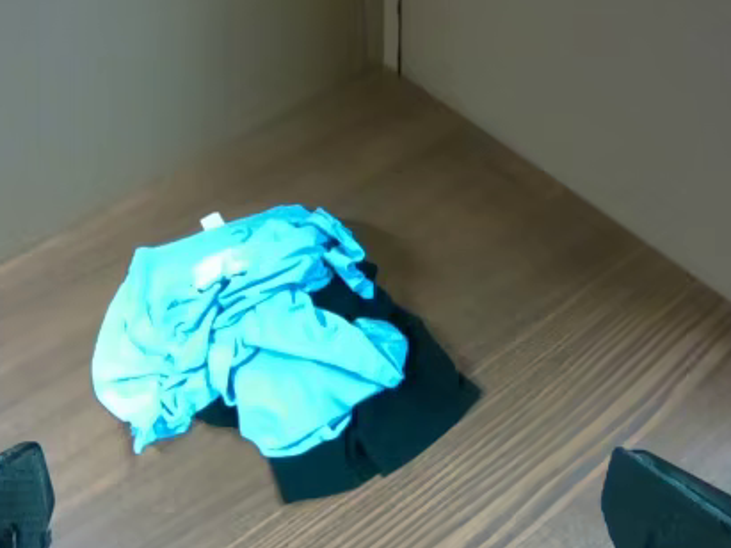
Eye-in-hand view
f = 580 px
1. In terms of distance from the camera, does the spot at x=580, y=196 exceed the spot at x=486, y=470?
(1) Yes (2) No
1
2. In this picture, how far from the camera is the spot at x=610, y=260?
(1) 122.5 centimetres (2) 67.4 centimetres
2
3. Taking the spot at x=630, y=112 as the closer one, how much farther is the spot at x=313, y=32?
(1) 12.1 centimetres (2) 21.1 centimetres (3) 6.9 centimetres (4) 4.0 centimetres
2
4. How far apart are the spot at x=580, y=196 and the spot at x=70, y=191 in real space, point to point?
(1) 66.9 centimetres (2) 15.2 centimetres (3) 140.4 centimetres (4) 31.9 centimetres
1
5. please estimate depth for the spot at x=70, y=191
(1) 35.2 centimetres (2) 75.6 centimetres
2
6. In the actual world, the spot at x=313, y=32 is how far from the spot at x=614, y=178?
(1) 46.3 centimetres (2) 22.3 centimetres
1
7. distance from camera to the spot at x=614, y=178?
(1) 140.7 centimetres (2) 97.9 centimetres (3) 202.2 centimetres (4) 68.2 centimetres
4
